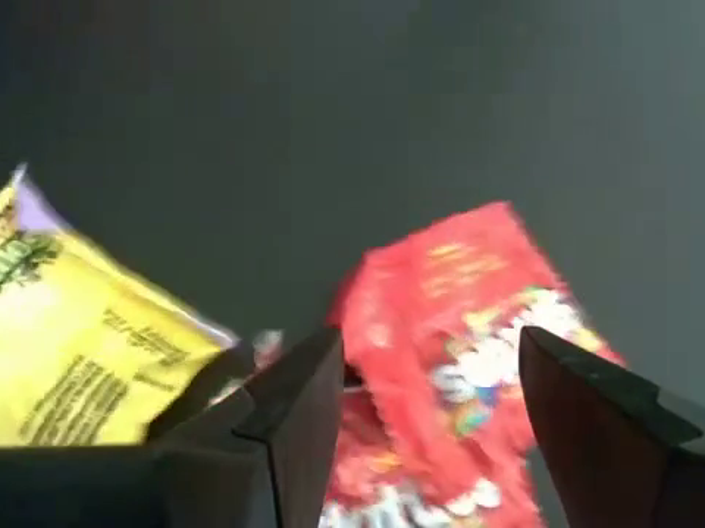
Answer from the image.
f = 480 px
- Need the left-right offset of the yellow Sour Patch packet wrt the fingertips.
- left: 88 millimeters
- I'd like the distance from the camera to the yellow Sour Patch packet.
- approx. 113 millimeters
